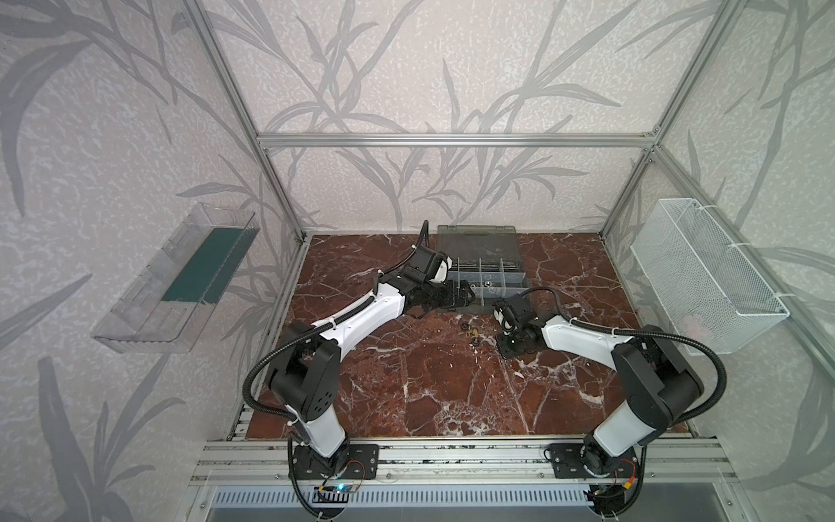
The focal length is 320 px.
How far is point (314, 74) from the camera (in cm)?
84.2
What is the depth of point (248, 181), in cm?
96.6
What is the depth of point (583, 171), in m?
1.08
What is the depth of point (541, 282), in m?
1.10
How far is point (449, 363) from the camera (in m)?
0.91
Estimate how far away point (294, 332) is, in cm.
47.9
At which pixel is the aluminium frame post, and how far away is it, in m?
(625, 194), 1.114 m
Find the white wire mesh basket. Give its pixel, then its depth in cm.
(725, 311), 61.4 cm
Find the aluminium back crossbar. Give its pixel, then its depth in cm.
(624, 140), 96.9 cm
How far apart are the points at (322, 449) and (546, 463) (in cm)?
51.4
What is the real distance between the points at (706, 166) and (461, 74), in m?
0.68
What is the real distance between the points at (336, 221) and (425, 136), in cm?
49.7
